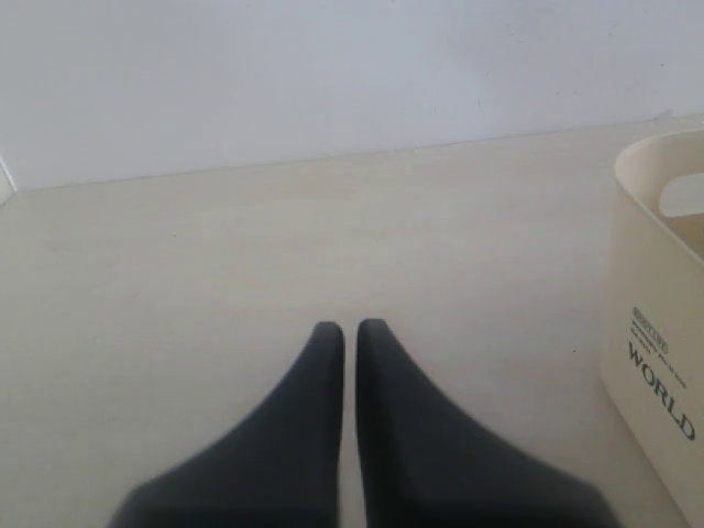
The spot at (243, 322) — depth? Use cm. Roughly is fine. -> 44 cm
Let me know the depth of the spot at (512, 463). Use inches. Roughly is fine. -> 3 in
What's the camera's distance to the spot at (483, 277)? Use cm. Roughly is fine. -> 45 cm
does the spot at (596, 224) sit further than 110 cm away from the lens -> no
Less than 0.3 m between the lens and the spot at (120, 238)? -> no
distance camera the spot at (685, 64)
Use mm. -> 639 mm
